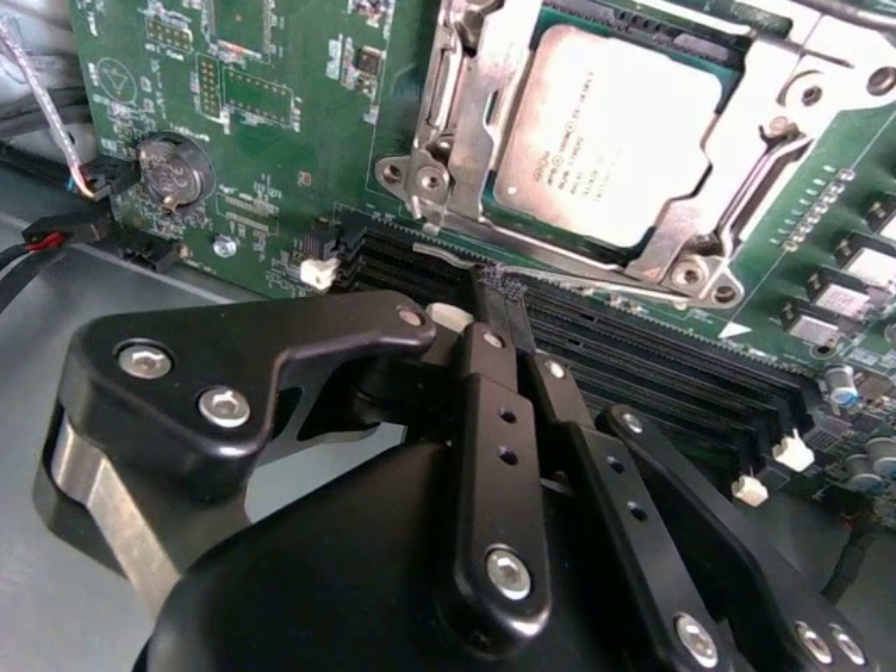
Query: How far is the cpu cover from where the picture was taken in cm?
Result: 13.0 centimeters
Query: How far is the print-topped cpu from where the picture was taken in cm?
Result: 12.1 centimeters
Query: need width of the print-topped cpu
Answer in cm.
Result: 4.3 centimeters
